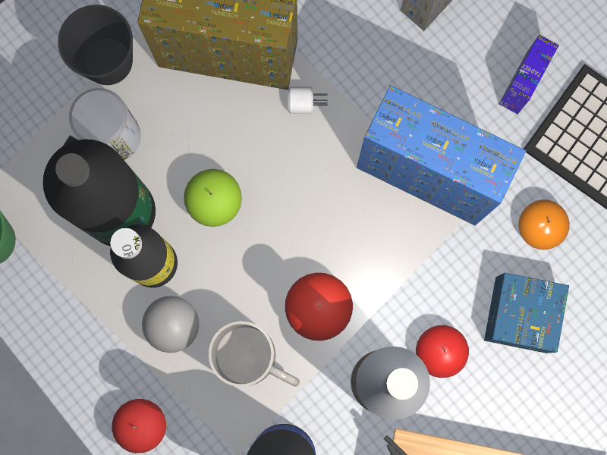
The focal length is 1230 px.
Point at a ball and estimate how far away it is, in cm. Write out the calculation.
Pixel: (170, 324)
Endpoints: (142, 324), (198, 324)
Apparent span = 198 - 142 = 56 px
Real span: about 6.5 cm
Depth = focal length * real span / apparent span = 1230 * 6.5 / 56 = 142.8 cm
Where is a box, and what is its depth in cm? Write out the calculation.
Pixel: (526, 313)
Endpoints: (490, 305), (562, 320)
Apparent span = sqrt((562 - 490)^2 + (320 - 305)^2) = 74 px
Real span: about 8.5 cm
Depth = focal length * real span / apparent span = 1230 * 8.5 / 74 = 141.3 cm
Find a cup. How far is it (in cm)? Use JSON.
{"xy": [97, 44], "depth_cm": 151.0}
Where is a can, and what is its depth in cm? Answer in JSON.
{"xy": [105, 120], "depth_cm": 137.8}
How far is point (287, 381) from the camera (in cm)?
138.7
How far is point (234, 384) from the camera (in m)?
1.369
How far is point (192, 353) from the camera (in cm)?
146.9
